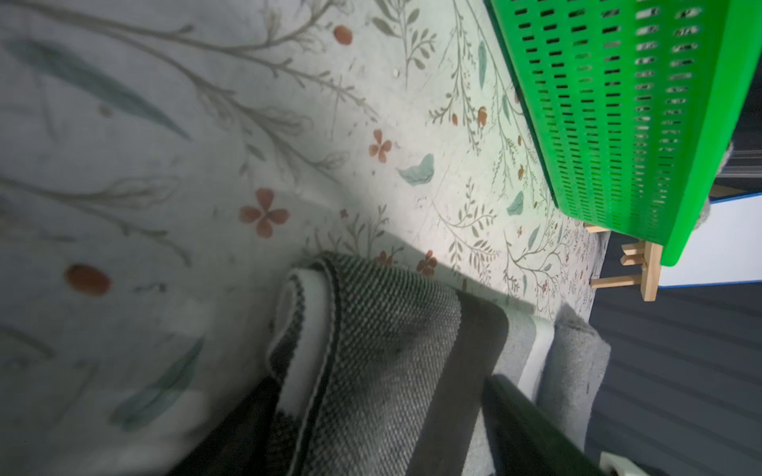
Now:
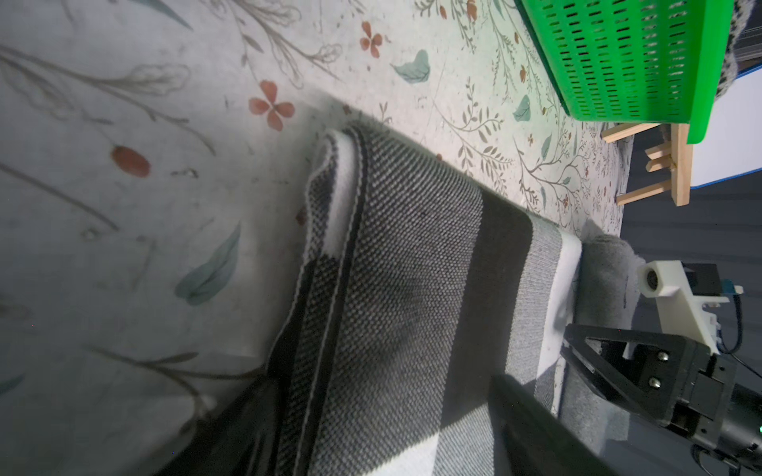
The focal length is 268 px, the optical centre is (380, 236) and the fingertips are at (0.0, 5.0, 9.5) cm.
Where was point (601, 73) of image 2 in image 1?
[592, 187]
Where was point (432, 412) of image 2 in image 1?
out of view
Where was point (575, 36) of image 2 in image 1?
[572, 153]
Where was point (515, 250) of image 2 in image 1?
[488, 353]
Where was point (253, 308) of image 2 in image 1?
[200, 426]
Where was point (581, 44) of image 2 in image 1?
[577, 160]
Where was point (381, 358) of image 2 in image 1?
out of view
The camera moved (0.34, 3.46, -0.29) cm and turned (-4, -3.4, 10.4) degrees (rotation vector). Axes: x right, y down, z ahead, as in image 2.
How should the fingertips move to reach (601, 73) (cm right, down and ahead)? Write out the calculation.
Same point in image 1: (592, 187)
Lens distortion: small, but non-square pixels can throw off triangulation
Estimated depth ≈ 20.9 cm
Right of the camera ≈ 17.3 cm
Down from the camera ≈ -12.0 cm
Offset = (right, down, depth) − fingertips = (17.3, -12.0, 20.9) − (0.0, 5.0, 9.5) = (17.3, -17.0, 11.4) cm
Between the fingers? no
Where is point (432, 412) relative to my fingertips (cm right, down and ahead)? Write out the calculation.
Same point in image 1: out of view, so can't triangulate
Estimated depth ≈ 12.4 cm
Right of the camera ≈ 2.4 cm
Down from the camera ≈ 7.6 cm
Offset = (right, down, depth) − fingertips = (2.4, 7.6, 12.4) − (0.0, 5.0, 9.5) = (2.4, 2.6, 2.9) cm
Between the fingers? no
